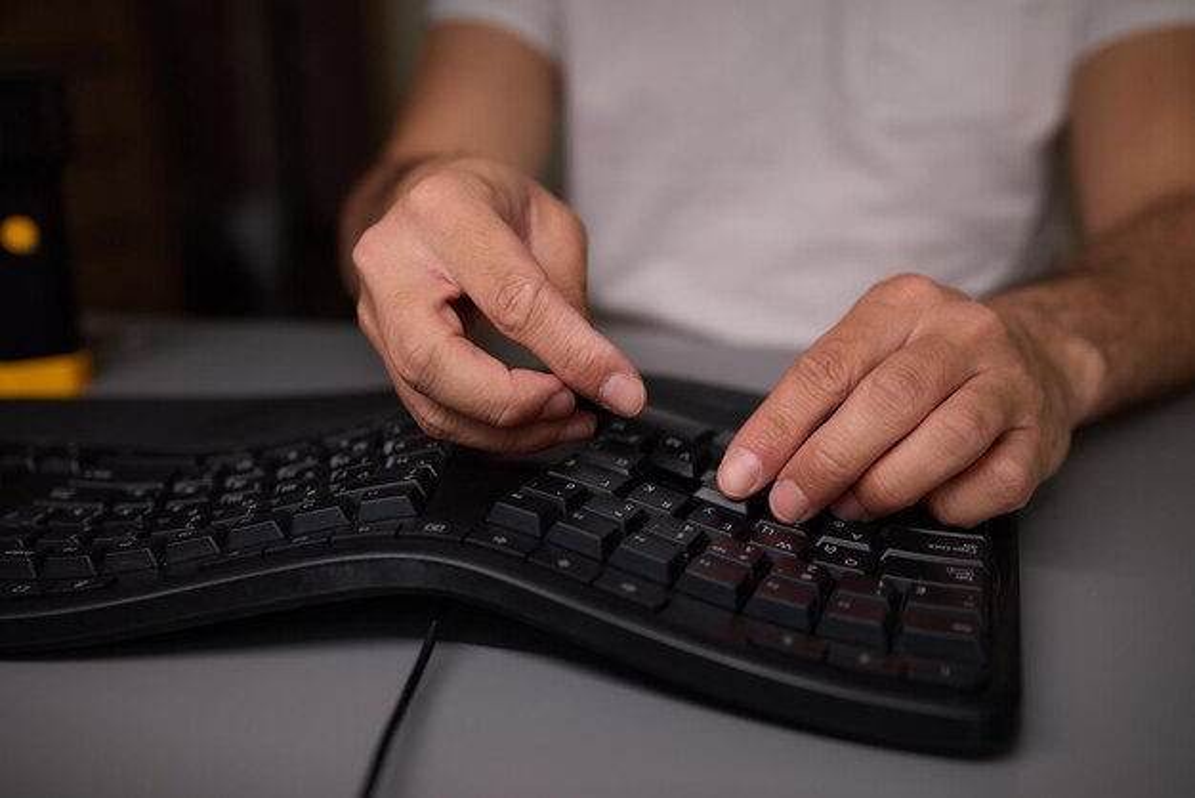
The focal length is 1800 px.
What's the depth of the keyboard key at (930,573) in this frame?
46.9 centimeters
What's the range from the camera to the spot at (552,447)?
54.2 centimeters
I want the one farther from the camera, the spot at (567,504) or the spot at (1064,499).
the spot at (1064,499)
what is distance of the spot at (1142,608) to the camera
49.9 centimeters
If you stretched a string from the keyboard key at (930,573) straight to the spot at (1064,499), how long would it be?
11.6 centimeters
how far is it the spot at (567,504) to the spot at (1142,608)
16.3 centimeters
